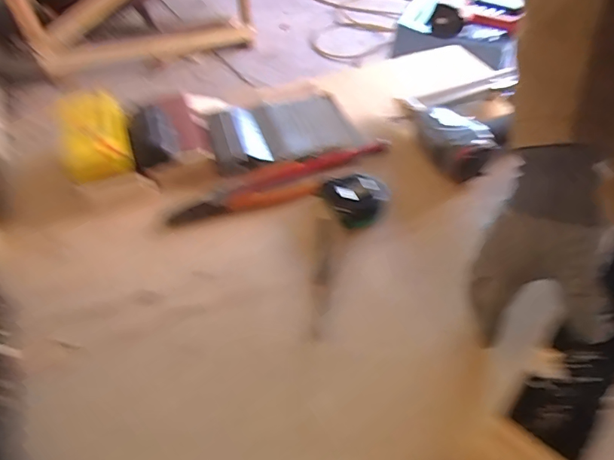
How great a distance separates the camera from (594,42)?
0.292 m

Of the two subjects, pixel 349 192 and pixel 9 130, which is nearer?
pixel 349 192

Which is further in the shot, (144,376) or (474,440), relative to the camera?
(144,376)

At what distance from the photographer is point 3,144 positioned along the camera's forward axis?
1.392 meters

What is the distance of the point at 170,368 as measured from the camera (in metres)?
0.412

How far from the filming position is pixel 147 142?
1.768ft

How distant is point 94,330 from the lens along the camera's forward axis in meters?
0.439

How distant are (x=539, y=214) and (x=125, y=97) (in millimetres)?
1555

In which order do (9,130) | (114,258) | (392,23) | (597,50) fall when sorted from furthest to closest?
(392,23), (9,130), (114,258), (597,50)

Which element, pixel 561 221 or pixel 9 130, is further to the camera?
pixel 9 130

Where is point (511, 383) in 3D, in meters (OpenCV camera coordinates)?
(0.167, 0.125, 0.341)

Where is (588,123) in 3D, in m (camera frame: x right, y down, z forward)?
(0.210, -0.079, 0.306)

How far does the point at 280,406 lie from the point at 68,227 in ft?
1.000

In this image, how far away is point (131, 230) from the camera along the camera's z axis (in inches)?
20.33

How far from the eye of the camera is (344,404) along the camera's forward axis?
0.390 meters

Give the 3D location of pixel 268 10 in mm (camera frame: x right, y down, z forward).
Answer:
(-153, -924, 1896)

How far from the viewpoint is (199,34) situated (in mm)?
1725

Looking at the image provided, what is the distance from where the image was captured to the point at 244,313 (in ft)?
1.474

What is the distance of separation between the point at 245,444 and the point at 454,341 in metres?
0.202

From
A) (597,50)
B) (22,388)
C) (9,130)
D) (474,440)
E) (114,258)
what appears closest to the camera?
(597,50)

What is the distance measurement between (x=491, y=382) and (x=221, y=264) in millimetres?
297

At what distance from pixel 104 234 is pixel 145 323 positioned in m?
0.125

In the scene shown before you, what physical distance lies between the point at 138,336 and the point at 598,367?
1.287ft
